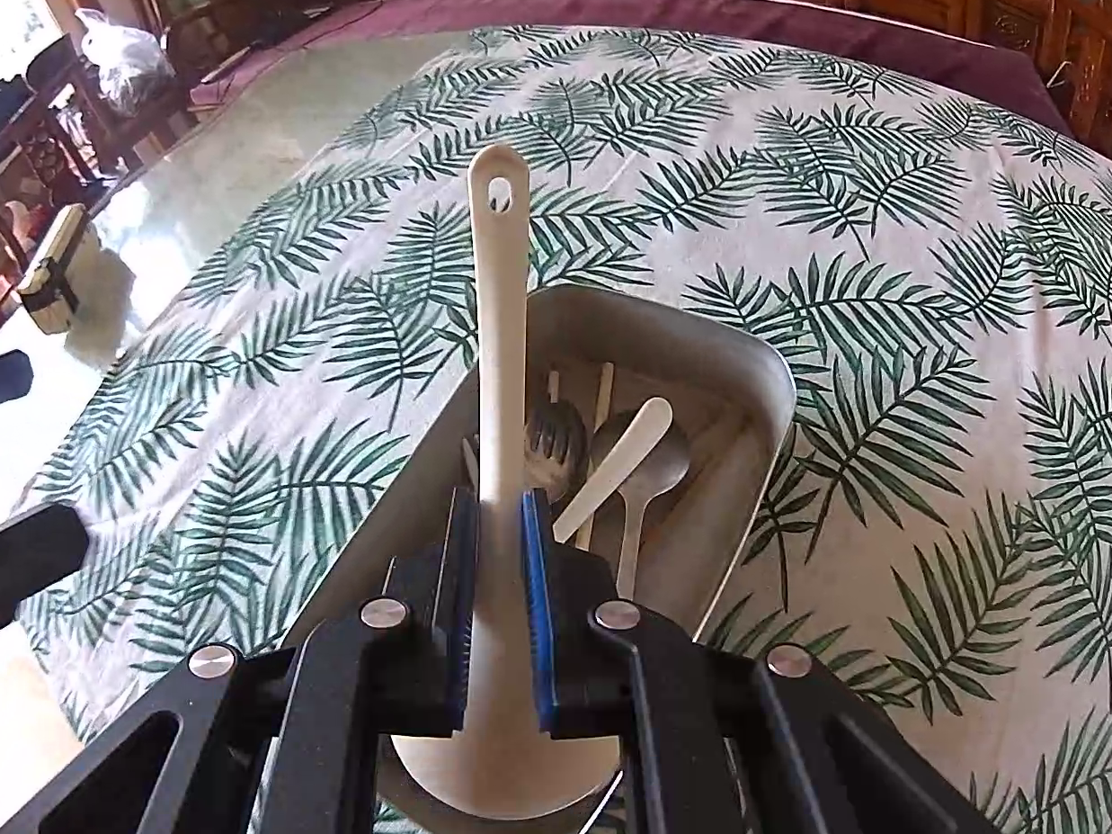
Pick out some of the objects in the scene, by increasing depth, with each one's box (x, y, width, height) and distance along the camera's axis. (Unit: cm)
metal spoon: [592, 412, 97, 187]; 22.5 cm
carved wooden chair: [24, 36, 173, 144]; 120.3 cm
white plastic bag: [76, 8, 99, 108]; 129.7 cm

